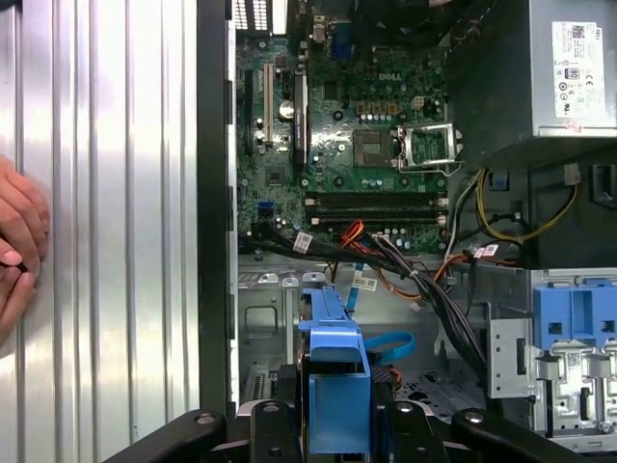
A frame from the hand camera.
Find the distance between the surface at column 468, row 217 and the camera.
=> It's roughly 17.6 in from the lens.
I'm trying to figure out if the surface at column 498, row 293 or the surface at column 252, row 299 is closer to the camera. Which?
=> It looks like the surface at column 498, row 293 is nearer.
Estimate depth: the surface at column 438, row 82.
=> I'd say 17.4 in.
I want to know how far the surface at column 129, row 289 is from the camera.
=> 16.8 in from the camera.
